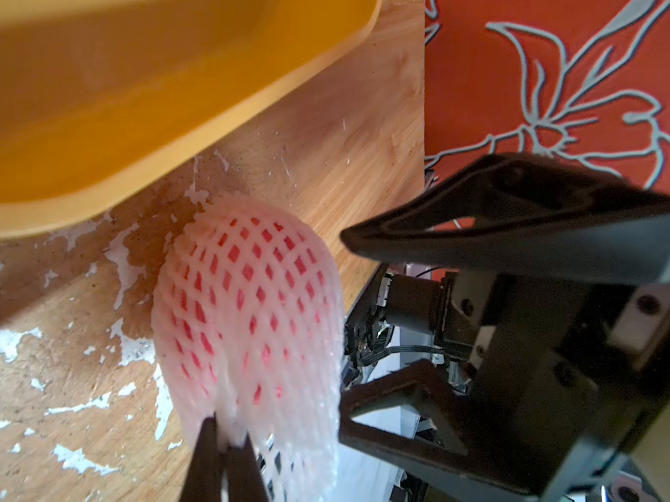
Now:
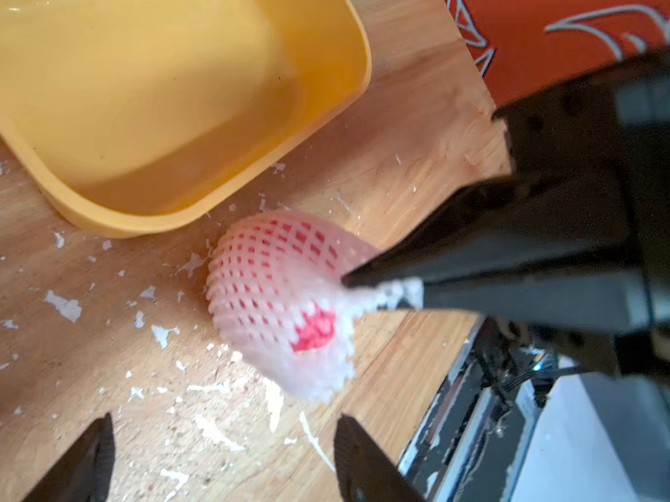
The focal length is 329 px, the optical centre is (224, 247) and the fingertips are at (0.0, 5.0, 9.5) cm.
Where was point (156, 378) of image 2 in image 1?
out of view
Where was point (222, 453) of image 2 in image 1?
[87, 482]
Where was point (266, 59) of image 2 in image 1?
out of view
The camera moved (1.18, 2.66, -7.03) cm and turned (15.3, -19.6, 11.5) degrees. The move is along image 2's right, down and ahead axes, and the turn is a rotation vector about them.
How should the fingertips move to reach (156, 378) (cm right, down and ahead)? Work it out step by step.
Same point in image 1: out of view, so can't triangulate
Depth by eye: about 18.4 cm
Right of the camera: about -3.8 cm
Down from the camera: about 6.9 cm
Offset = (right, down, depth) - fingertips = (-3.8, 6.9, 18.4) - (0.0, 5.0, 9.5) = (-3.8, 1.9, 8.9) cm
Would closing now pinch that exact spot? no
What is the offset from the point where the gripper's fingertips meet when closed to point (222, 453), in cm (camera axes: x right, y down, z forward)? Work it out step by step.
Same point in image 1: (87, 482)
Lens distortion: small
Without the rotation = (87, 482) rotated by (-15.3, 19.6, -11.5) degrees = (255, 644)
Parallax in y = 644 - 453 = 191 px
Pixels from centre = 644 - 247 = 397 px
Depth = (focal length * move down - pixels from centre * move ahead) / parallax = (329 * 2.66 - 397 * (-7.03)) / 191 = (875.14 - (-2790.91)) / 191 = 3666.05 / 191 = 19.2 cm
Right of the camera: about -0.2 cm
Down from the camera: about 11.3 cm
Offset = (right, down, depth) - fingertips = (-0.2, 11.3, 19.2) - (0.0, 5.0, 9.5) = (-0.2, 6.3, 9.7) cm
Would closing now pinch that exact spot? no
